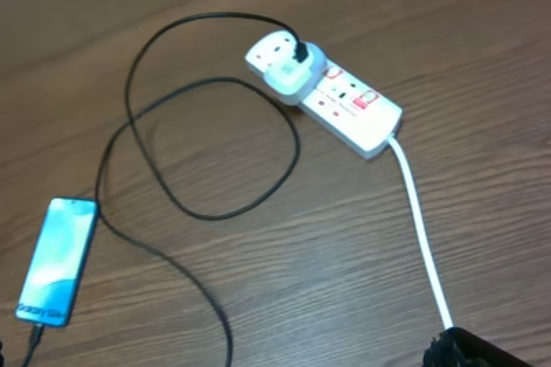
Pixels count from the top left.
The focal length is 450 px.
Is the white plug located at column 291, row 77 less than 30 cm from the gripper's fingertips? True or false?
false

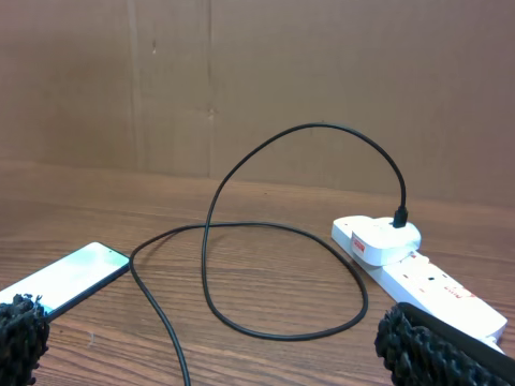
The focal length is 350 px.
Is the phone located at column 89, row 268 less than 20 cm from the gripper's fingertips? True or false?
false

